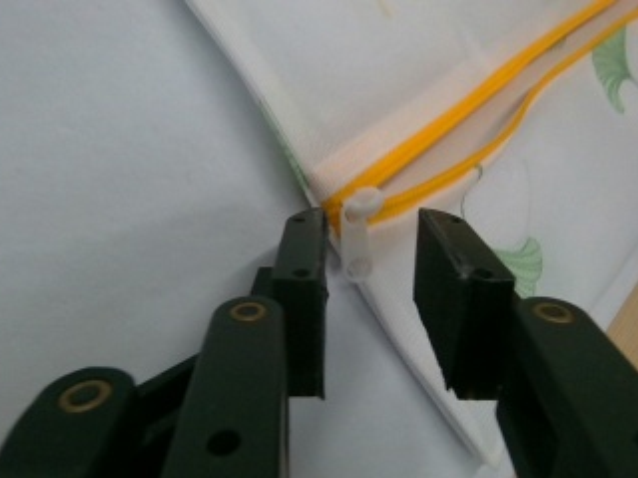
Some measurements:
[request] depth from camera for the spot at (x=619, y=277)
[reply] About 19.6 centimeters.
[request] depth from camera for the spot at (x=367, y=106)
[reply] About 14.3 centimeters.
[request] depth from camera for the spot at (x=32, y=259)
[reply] About 9.9 centimeters.
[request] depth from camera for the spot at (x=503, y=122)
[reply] About 17.0 centimeters.
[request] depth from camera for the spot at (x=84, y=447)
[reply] About 4.9 centimeters.
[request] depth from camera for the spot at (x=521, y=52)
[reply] About 17.8 centimeters.
